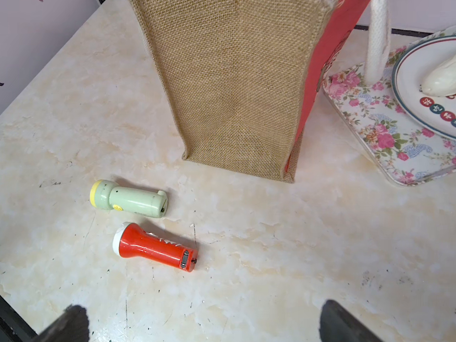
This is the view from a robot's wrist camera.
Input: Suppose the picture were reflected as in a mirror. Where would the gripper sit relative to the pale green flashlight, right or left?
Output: left
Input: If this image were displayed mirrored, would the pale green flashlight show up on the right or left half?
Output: right
